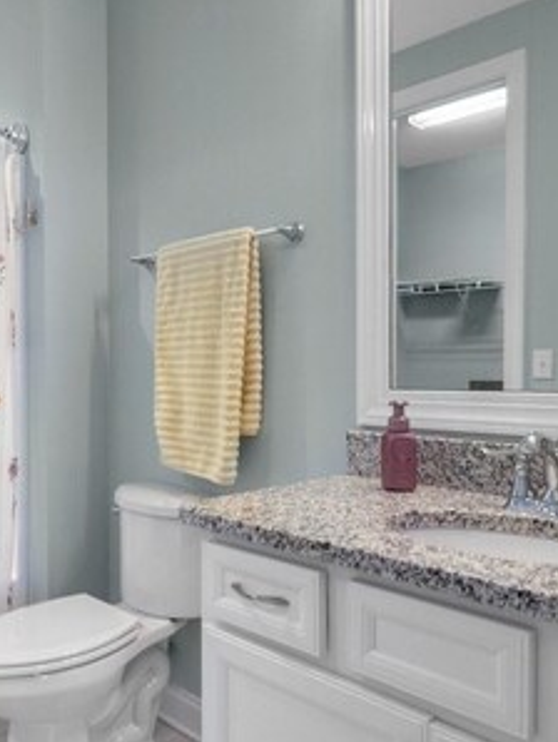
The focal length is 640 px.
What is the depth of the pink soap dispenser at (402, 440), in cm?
125.1
